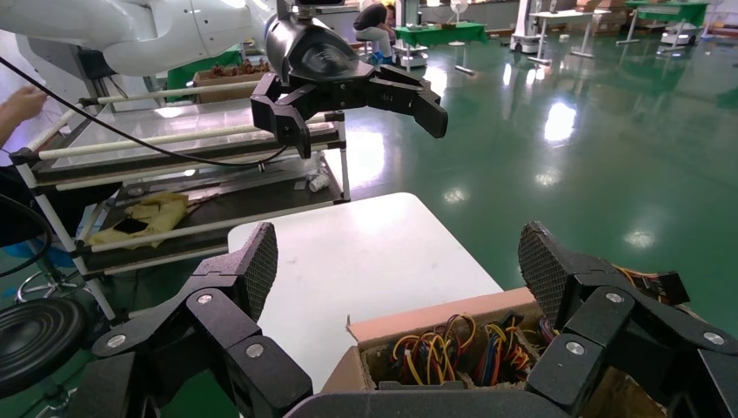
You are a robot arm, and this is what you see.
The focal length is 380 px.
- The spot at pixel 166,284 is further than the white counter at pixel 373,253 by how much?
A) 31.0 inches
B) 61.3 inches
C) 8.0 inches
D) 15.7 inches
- A
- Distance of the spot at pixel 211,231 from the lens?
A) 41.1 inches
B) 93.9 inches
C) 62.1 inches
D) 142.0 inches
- C
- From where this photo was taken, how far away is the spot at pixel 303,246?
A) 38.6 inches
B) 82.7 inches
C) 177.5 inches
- A
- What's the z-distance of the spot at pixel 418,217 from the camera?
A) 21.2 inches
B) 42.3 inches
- B
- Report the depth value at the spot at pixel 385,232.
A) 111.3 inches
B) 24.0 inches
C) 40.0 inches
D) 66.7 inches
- C
